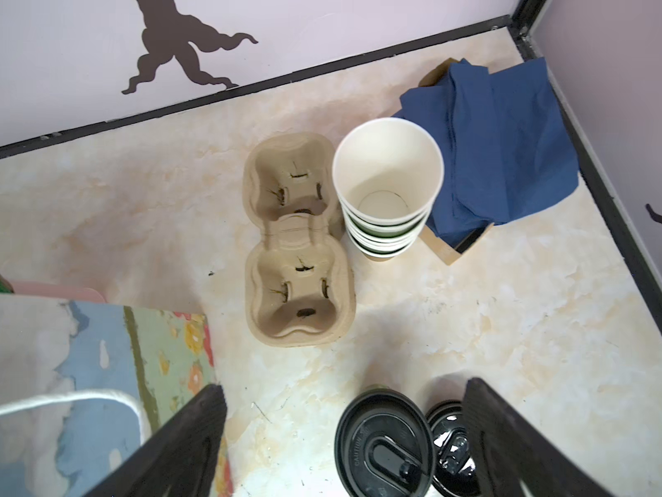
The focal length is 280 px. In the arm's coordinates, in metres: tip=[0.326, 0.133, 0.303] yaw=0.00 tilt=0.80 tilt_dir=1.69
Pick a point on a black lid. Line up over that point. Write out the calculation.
Black lid: pixel (383, 437)
Going straight down, the gripper lands at: (365, 350)
Offset right in the picture ≈ 0.017 m
Offset up in the picture ≈ -0.060 m
Picture right, in the arm's axes = (cos(yaw), sin(yaw)) = (cos(0.00), sin(0.00)) = (1.000, 0.000)
Picture up, in the arm's axes = (-sin(yaw), cos(yaw)) = (0.000, 1.000)
Move = offset right * picture right + offset up * picture up = 0.017 * (1.000, 0.000) + (-0.060) * (0.000, 1.000) = (0.017, -0.060) m
New position = tip + move = (0.326, 0.133) + (0.017, -0.060) = (0.343, 0.073) m
Distance to move = sqrt(0.017^2 + (-0.060)^2) = 0.062 m
Lined up before moving (within 0.02 m)? 0.062 >= 0.02, so no
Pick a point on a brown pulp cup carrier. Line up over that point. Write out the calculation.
Brown pulp cup carrier: pixel (300, 278)
Going straight down, the gripper lands at: (365, 350)
Offset right in the picture ≈ -0.070 m
Offset up in the picture ≈ 0.077 m
Picture right, in the arm's axes = (cos(yaw), sin(yaw)) = (cos(0.00), sin(0.00)) = (1.000, 0.000)
Picture up, in the arm's axes = (-sin(yaw), cos(yaw)) = (0.000, 1.000)
Move = offset right * picture right + offset up * picture up = -0.070 * (1.000, 0.000) + 0.077 * (0.000, 1.000) = (-0.070, 0.077) m
New position = tip + move = (0.326, 0.133) + (-0.070, 0.077) = (0.256, 0.210) m
Distance to move = sqrt((-0.070)^2 + 0.077^2) = 0.104 m
Lined up before moving (within 0.02 m)? 0.104 >= 0.02, so no
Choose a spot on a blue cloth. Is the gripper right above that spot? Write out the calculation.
Blue cloth: pixel (493, 121)
Going straight down, the gripper lands at: (365, 350)
Offset right in the picture ≈ 0.183 m
Offset up in the picture ≈ 0.273 m
Picture right, in the arm's axes = (cos(yaw), sin(yaw)) = (cos(0.00), sin(0.00)) = (1.000, 0.000)
Picture up, in the arm's axes = (-sin(yaw), cos(yaw)) = (0.000, 1.000)
Move = offset right * picture right + offset up * picture up = 0.183 * (1.000, 0.000) + 0.273 * (0.000, 1.000) = (0.183, 0.273) m
New position = tip + move = (0.326, 0.133) + (0.183, 0.273) = (0.509, 0.406) m
Distance to move = sqrt(0.183^2 + 0.273^2) = 0.329 m
Lined up (within 0.02 m)? 0.329 >= 0.02, so no
